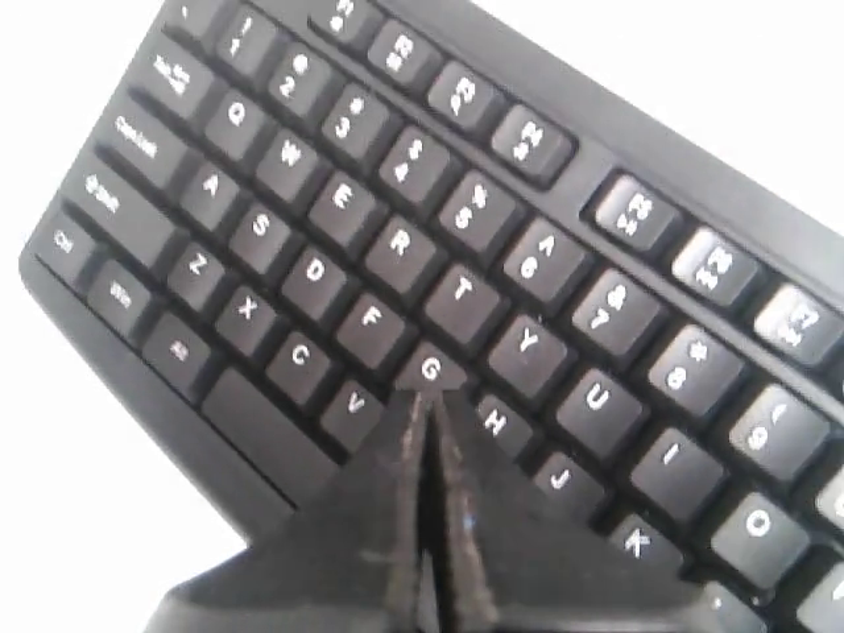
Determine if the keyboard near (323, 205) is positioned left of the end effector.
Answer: yes
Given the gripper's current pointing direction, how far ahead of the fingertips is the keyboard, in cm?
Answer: 6.0
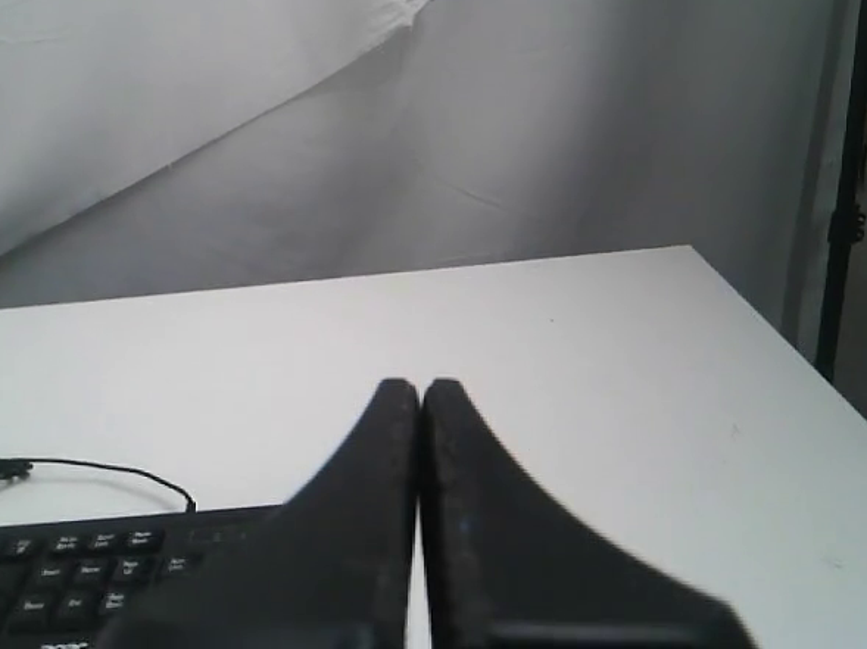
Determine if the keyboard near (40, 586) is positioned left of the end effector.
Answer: yes
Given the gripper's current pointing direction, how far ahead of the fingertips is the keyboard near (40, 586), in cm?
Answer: 18.0
